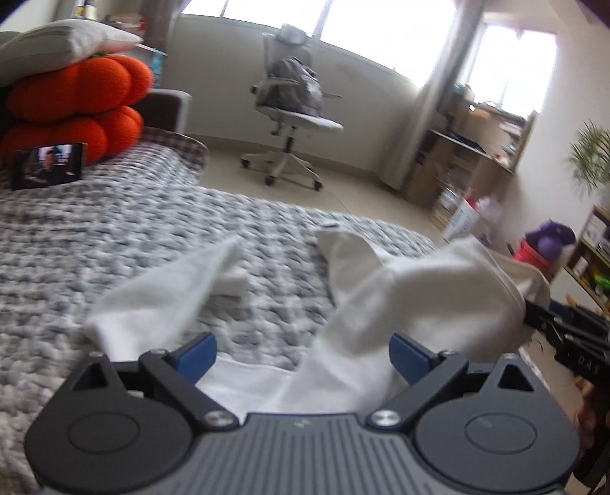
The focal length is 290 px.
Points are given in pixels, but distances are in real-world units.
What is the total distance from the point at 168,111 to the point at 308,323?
72.4 cm

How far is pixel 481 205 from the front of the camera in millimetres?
1625

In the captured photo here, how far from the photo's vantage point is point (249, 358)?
211 mm

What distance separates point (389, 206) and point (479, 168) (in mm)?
784

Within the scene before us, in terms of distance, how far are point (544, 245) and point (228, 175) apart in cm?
199.0

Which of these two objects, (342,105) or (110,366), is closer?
(110,366)

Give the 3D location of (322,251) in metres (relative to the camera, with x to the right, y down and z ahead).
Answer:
(0.026, -0.021, 0.363)

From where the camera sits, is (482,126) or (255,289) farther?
(482,126)

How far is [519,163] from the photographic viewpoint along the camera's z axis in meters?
1.570

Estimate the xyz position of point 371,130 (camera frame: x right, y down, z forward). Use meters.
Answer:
(0.631, -1.259, 2.323)

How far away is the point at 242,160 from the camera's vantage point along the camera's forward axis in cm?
184.2

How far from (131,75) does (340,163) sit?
2227mm

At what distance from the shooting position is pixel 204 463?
4.4cm

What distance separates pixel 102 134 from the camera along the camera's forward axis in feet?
1.363

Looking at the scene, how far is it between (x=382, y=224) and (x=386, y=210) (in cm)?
160.3

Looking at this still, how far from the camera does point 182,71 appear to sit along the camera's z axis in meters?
1.642

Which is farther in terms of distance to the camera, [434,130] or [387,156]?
[387,156]

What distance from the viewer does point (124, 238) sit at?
27.1cm

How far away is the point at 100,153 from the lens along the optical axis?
1.394ft

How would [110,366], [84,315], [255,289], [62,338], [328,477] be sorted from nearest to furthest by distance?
[328,477] → [110,366] → [62,338] → [84,315] → [255,289]

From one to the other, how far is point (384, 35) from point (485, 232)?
1.892 metres

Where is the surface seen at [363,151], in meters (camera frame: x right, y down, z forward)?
(0.565, -1.080, 2.443)

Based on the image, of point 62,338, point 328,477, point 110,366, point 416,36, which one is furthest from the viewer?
point 416,36
